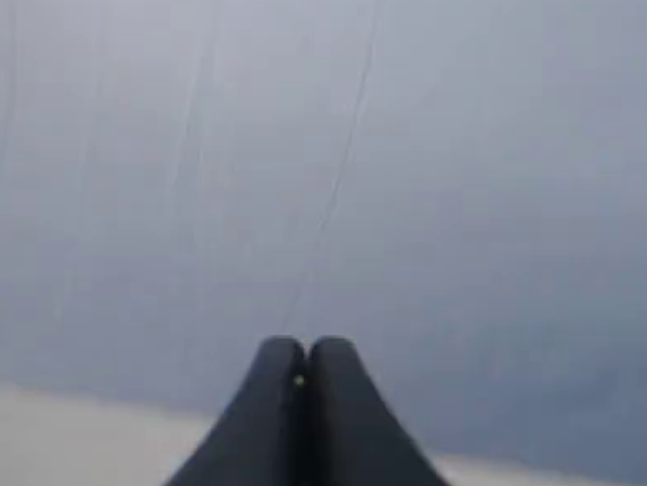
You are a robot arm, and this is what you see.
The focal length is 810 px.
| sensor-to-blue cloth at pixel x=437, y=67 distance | 73 cm |
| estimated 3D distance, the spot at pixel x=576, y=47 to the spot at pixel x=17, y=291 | 56 cm |
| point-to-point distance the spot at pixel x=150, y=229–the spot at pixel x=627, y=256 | 44 cm |
